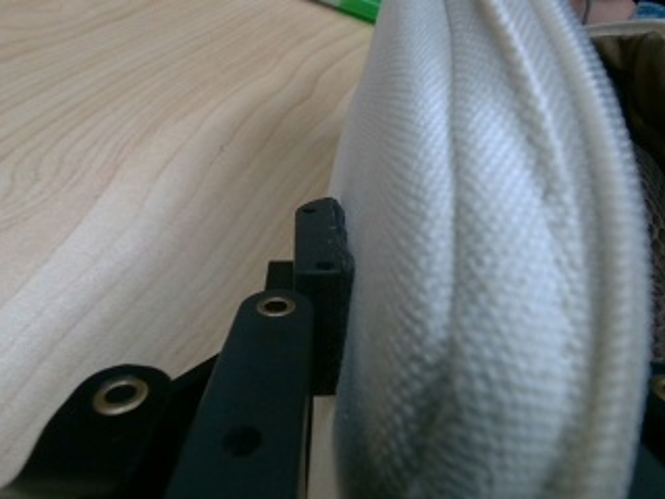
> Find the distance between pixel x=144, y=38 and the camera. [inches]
9.4
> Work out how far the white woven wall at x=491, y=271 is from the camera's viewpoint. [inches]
2.5
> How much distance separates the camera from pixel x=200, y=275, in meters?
0.172
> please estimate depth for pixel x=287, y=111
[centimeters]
24.6
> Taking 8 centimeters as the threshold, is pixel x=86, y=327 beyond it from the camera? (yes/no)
Yes
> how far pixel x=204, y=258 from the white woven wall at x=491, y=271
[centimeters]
13.5
